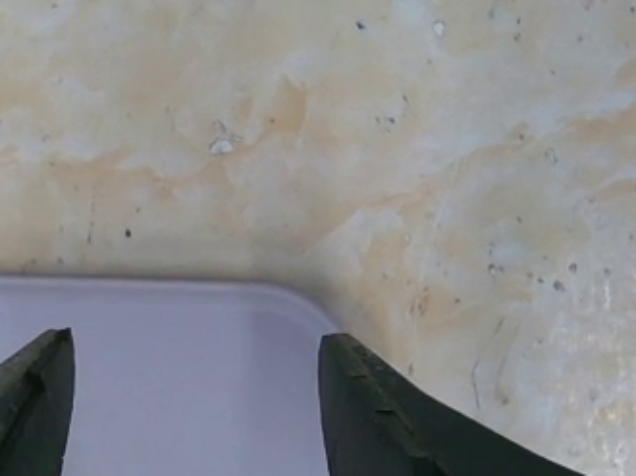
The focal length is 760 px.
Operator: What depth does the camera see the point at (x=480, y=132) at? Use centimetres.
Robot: Around 25.9 centimetres.
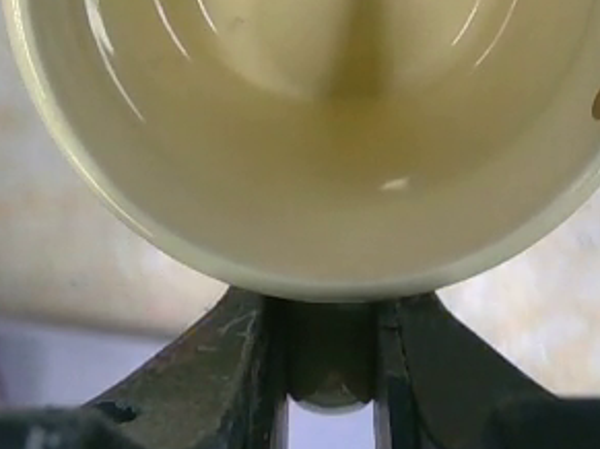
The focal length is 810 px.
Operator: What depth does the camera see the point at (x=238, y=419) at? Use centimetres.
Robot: Around 7.6 centimetres.
